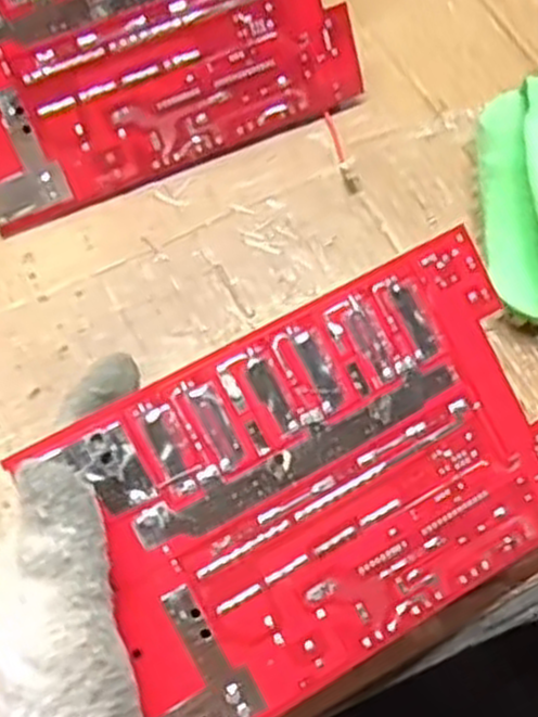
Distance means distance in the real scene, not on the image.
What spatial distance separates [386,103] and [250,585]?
27.7 centimetres

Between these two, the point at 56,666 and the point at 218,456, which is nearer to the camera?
the point at 56,666

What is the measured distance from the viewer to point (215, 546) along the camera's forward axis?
0.30 meters

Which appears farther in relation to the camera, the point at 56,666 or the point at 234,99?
the point at 234,99

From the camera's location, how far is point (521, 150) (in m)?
0.41

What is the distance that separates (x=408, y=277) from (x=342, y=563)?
114mm

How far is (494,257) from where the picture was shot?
1.324 ft

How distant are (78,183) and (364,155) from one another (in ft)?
0.47

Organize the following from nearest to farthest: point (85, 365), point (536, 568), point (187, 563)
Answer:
1. point (187, 563)
2. point (536, 568)
3. point (85, 365)

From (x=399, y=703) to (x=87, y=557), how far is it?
1.087 feet

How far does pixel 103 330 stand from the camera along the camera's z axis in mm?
407

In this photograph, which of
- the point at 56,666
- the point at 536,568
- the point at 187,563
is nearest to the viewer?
the point at 56,666

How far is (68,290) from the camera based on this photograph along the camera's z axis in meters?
0.42

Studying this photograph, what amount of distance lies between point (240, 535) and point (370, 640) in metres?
0.07

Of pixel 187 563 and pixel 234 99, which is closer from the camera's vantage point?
pixel 187 563

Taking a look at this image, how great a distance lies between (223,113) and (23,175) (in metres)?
0.10

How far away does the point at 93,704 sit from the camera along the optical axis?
0.26 m

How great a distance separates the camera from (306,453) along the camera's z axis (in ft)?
1.04

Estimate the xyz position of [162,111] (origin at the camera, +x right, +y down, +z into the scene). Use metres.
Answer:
(-0.051, -0.117, 0.433)

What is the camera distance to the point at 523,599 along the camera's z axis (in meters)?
0.35

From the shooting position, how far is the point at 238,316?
1.354 ft

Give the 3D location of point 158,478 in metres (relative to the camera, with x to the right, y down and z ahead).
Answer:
(-0.039, 0.043, 0.302)

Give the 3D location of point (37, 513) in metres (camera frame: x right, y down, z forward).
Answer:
(-0.073, 0.049, 0.266)
